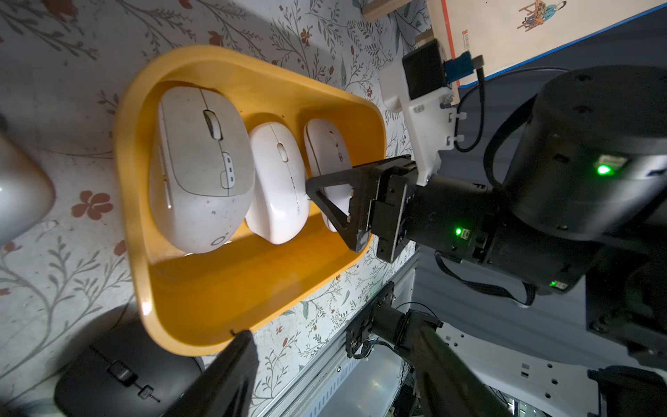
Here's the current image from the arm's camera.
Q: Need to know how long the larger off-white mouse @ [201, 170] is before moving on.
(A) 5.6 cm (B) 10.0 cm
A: B
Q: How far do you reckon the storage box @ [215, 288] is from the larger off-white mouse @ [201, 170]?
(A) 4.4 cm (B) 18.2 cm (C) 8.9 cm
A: C
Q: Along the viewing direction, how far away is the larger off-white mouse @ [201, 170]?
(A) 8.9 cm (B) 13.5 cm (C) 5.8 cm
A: B
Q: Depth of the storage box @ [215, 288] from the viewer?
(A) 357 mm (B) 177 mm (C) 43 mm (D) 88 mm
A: B
